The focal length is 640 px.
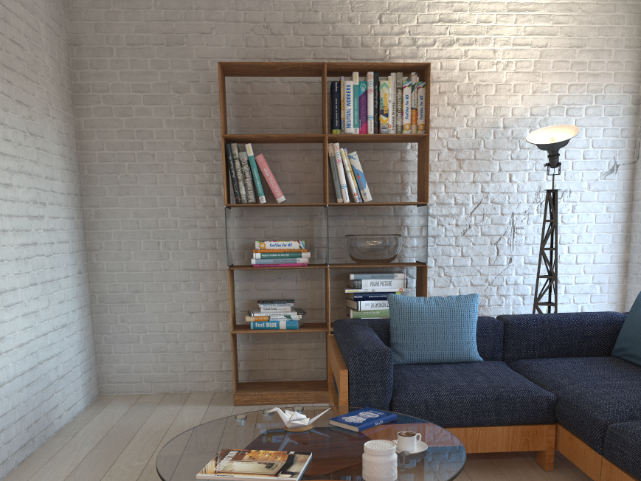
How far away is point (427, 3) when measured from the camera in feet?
15.4

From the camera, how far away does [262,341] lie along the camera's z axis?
467 cm

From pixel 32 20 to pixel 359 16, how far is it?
203cm

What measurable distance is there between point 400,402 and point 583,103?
2906 millimetres

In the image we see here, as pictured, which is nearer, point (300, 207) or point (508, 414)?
point (508, 414)

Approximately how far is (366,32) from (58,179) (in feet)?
7.36

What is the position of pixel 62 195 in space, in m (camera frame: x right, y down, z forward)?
(-1.62, -0.27, 4.19)

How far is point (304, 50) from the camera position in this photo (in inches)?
183

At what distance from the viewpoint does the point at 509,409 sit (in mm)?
2915

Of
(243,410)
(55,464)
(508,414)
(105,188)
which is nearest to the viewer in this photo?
(508,414)

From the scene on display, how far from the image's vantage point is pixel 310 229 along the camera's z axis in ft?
15.3

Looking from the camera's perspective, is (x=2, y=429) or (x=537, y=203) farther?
(x=537, y=203)

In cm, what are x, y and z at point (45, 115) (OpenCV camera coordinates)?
(-162, -71, 402)

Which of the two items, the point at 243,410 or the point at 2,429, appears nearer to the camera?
the point at 2,429

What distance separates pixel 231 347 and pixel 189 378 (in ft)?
2.02

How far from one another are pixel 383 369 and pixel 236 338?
1900mm

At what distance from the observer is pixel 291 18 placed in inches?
183

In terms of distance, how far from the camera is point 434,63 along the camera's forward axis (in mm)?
4690

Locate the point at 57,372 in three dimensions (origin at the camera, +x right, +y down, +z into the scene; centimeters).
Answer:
(-158, 79, 382)

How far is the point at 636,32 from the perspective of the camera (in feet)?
15.6

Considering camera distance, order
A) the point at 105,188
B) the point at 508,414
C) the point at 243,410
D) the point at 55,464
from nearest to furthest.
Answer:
the point at 508,414
the point at 55,464
the point at 243,410
the point at 105,188

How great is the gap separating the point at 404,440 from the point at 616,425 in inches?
37.5

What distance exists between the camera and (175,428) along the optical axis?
3774mm
